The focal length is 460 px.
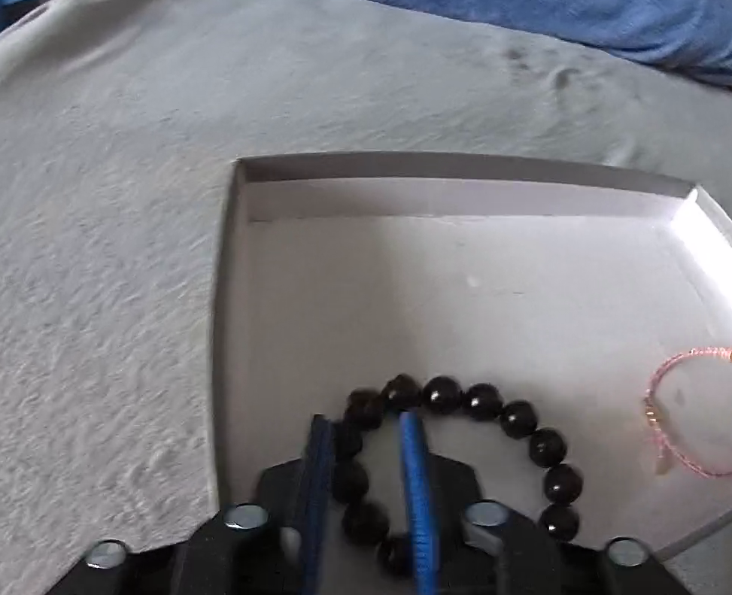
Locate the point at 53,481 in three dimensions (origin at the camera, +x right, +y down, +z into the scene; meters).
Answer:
(-0.108, 0.063, 0.125)

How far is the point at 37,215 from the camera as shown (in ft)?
0.675

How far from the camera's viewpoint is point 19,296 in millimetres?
171

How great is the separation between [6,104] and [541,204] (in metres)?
0.405

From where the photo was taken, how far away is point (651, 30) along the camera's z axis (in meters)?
0.606

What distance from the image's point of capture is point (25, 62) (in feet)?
0.999

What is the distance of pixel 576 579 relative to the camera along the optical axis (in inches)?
2.43

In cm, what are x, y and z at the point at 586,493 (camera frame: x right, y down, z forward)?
(8.2, 7.2, 14.7)

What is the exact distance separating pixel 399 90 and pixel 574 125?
0.515 feet

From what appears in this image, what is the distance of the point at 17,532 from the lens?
109mm

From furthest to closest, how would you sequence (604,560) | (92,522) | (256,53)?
1. (256,53)
2. (92,522)
3. (604,560)

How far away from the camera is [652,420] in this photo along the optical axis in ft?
0.556

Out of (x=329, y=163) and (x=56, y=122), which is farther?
(x=56, y=122)

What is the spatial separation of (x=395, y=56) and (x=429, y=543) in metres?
0.425

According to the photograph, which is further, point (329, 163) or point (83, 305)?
point (329, 163)

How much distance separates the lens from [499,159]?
0.730 feet

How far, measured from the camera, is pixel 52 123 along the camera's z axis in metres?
0.265

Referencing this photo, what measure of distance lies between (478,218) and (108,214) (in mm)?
197

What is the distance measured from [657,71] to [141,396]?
897mm

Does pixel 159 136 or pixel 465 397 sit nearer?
pixel 465 397

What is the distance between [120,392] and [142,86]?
275mm

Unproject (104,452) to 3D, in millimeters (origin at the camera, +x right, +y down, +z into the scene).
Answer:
(-91, 53, 137)

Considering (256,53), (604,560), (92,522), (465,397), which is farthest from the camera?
(256,53)
